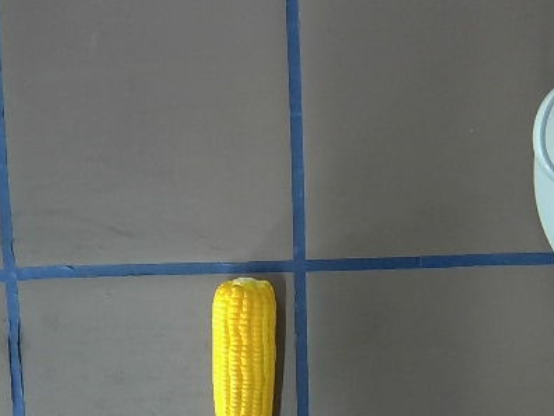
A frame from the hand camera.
Less than 8 inches between the lens and point column 510, row 35?
=> no
From where this photo was taken, how far away is the corn at column 244, row 391 in inches? A rough figure will do.
=> 19 inches
How far away from the viewer does point column 323, row 383 sit in inches? A rough figure will do.
=> 21 inches
Please determine how far apart point column 419, row 57 and the corn at column 244, row 391 are. (in inches) A rough figure will do.
=> 12 inches
Please report the distance between the lens and point column 419, row 57. (in inches) A rough figure will do.
=> 20 inches
Does the gap between the lens and point column 353, row 201 exceed 27 inches?
=> no
Estimate depth: point column 540, row 66. (in inches) A rough figure will do.
=> 20 inches
